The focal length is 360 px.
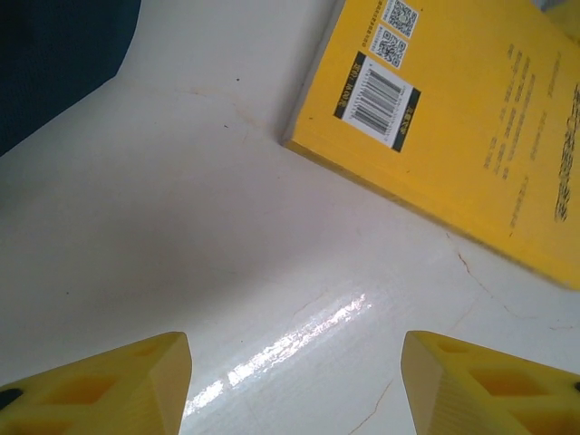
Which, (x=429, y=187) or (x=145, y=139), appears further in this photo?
(x=429, y=187)

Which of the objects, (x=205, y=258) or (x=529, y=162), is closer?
(x=205, y=258)

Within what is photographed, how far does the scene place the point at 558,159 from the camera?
0.215 metres

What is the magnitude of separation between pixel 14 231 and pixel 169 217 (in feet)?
0.177

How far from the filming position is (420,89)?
0.181m

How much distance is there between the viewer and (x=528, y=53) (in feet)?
0.681

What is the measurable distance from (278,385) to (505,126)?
0.184m

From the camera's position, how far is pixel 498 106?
0.652ft

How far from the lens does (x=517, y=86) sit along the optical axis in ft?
0.670

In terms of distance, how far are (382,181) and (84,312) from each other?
5.52 inches

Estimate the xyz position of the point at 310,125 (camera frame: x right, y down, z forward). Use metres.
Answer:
(0.009, -0.041, 0.161)

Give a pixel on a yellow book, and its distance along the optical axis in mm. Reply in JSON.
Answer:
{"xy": [462, 119], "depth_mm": 190}

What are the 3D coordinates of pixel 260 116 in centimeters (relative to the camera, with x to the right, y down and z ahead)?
(-1.4, -4.6, 16.2)

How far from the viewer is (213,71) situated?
0.509ft

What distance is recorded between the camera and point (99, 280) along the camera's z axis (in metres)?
0.137

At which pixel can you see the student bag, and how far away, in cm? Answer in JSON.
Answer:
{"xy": [54, 63], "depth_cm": 10.9}

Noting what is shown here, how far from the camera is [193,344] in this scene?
14.8 centimetres

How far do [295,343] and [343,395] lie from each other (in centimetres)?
3.7

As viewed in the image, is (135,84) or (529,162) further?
(529,162)
